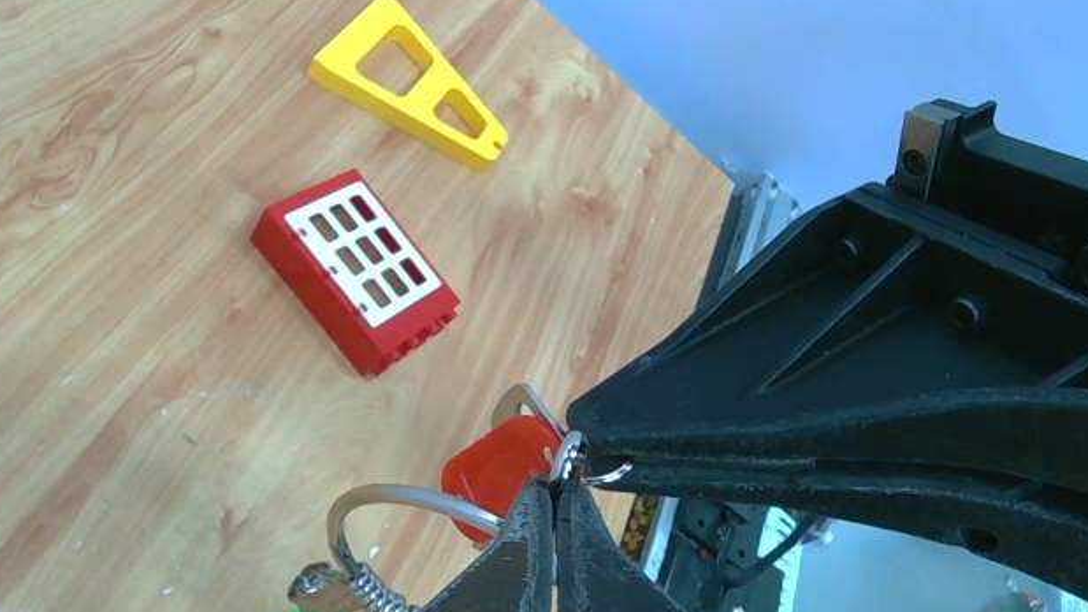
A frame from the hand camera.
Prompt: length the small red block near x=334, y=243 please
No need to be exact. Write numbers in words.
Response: Ten centimetres

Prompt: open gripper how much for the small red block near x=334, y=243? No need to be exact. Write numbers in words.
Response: Seven centimetres

